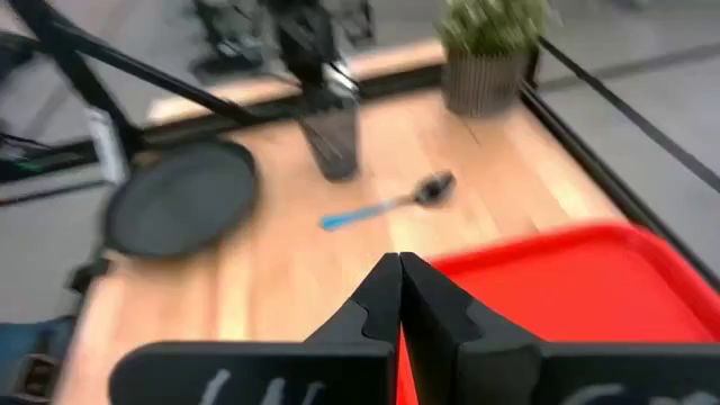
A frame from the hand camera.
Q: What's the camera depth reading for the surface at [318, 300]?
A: 44.4 cm.
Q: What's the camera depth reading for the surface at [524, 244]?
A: 43.6 cm.
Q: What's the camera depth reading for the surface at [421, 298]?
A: 7.7 cm.
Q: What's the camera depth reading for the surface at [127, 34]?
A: 275.7 cm.
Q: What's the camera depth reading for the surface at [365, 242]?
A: 49.3 cm.
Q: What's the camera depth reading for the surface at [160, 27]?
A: 276.2 cm.
